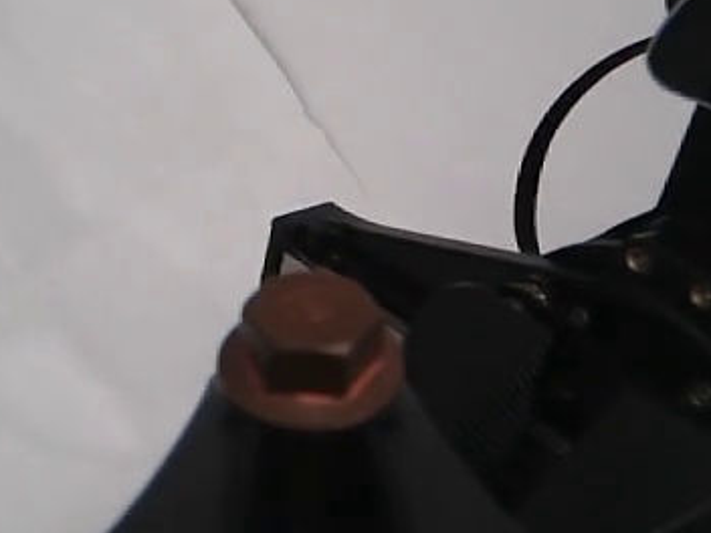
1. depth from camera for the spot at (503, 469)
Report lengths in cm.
16.9
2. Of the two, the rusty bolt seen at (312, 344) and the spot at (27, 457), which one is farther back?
spot at (27, 457)
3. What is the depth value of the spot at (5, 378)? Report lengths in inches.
16.9
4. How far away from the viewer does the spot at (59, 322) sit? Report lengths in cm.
46.6
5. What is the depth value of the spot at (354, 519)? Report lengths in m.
0.105
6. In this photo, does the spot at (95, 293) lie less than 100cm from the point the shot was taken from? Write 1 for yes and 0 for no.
1
